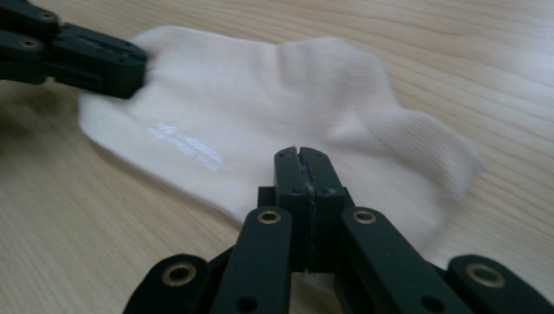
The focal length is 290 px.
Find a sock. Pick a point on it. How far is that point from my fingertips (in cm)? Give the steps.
Where the fingertips would meet: pixel (298, 173), depth ~ 11.2 cm
Sock: pixel (261, 92), depth ~ 13.6 cm
Forward = object depth - fingertip depth = 13.6 - 11.2 = 2.4 cm
Right of the fingertips ~ -1.6 cm
Down from the fingertips ~ -3.7 cm
Straight-line distance = sqrt(forward**2 + right**2 + down**2) = sqrt(2.4**2 + (-1.6)**2 + (-3.7)**2) = 4.7 cm
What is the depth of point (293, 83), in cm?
13.5
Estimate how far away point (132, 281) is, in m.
0.109
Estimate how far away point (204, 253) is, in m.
0.109
